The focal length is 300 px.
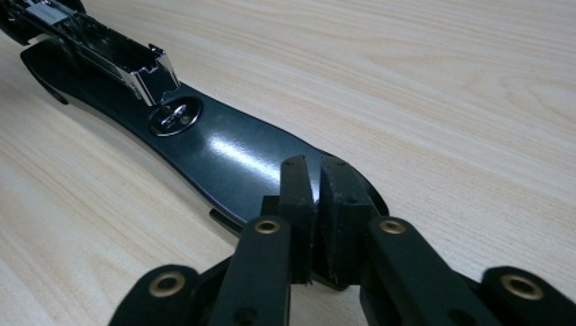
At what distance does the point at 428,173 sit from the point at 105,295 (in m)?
0.14

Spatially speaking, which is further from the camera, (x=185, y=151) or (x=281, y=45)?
(x=281, y=45)

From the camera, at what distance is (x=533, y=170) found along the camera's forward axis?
131mm

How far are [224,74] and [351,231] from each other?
0.15 m

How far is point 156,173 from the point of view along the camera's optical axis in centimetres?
14.5

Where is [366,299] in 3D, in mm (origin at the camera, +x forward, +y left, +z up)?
(71, -19, -33)

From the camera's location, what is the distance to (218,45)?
206 millimetres

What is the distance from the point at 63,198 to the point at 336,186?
0.14 meters

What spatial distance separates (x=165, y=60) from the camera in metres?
0.12

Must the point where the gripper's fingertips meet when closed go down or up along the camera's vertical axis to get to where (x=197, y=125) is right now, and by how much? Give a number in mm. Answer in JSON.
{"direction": "up", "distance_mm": 24}

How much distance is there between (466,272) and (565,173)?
7.0 cm

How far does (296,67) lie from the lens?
18.5 centimetres

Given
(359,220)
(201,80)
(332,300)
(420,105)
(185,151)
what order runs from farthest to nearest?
1. (201,80)
2. (420,105)
3. (185,151)
4. (332,300)
5. (359,220)

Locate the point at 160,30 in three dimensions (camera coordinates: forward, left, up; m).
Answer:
(0.224, 0.096, 0.101)

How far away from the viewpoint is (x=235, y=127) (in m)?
0.14

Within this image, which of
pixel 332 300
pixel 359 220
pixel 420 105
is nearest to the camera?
pixel 359 220

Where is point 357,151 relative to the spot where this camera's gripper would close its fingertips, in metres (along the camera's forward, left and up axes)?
(0.031, -0.025, 0.012)

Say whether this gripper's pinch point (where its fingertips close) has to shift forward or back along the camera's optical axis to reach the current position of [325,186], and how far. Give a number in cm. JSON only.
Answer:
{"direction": "back", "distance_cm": 2.7}

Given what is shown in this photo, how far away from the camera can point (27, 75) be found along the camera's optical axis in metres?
0.20

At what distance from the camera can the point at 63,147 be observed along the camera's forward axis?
0.16 m

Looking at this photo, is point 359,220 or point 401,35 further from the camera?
point 401,35

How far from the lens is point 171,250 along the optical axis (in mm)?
121

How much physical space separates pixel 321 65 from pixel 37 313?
180 mm

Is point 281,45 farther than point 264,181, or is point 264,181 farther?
point 281,45

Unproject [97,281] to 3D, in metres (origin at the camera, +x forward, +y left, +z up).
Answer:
(0.116, 0.075, -0.047)

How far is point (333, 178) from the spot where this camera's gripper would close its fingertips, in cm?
3.0
